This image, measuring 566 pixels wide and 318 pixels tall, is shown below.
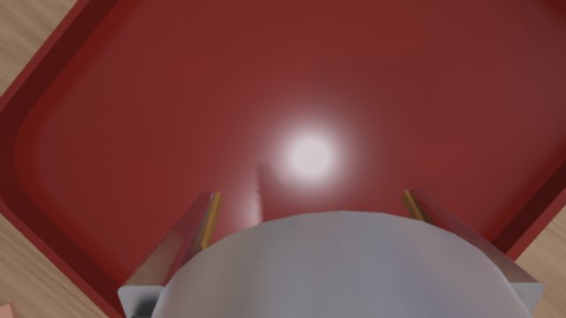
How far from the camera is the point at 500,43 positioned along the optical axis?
0.654 ft

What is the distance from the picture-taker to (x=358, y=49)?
0.207 metres

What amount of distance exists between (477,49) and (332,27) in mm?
84

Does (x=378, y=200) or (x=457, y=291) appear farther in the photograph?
(x=378, y=200)

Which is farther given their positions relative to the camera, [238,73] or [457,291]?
[238,73]

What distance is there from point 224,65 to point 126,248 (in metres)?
0.128

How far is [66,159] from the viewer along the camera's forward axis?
0.222m

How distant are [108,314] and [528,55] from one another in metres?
0.280

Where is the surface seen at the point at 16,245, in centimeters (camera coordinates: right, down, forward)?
(-17.3, 5.6, 22.7)

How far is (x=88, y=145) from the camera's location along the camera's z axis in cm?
22.1

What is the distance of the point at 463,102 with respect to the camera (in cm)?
20.0

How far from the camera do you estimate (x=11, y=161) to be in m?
0.223

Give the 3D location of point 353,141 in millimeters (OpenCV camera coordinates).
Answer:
(41, -10, 206)

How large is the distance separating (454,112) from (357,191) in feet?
0.234

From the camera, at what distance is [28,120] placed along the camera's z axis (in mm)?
225

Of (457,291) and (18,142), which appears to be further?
(18,142)

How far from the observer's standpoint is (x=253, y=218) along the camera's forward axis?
21.0cm
